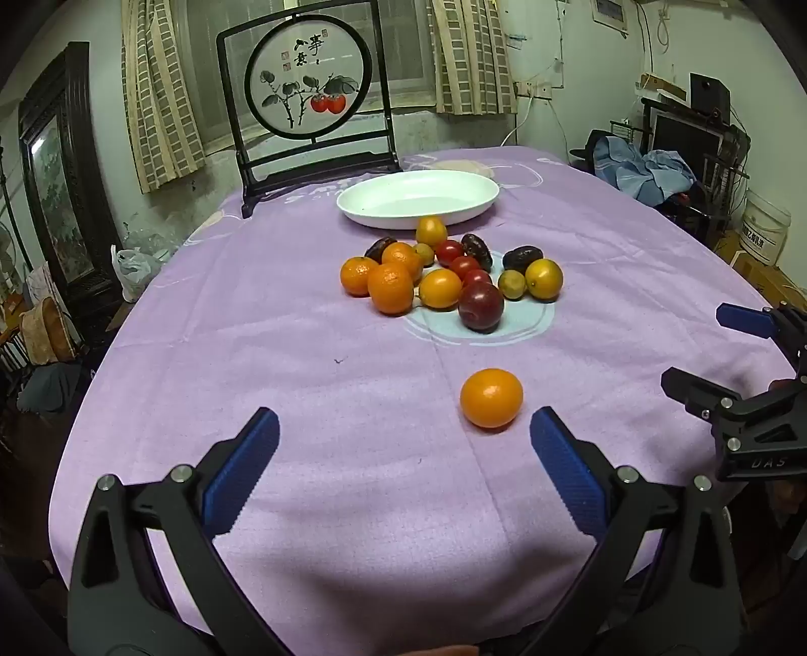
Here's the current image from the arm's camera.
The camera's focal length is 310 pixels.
<question>With x counting up from the image's left edge, would assigning the dark red plum's x to the framed persimmon screen by mistake give an x that is too small or too large?</question>
<answer>too large</answer>
<question>After turning the printed photo 360 degrees, which side of the framed persimmon screen is the dark red plum on, right or left?</question>
<answer>right</answer>
<question>Reading the photo row by row from the top, which of the dark red plum or the framed persimmon screen would you reach first?</question>
<answer>the framed persimmon screen</answer>
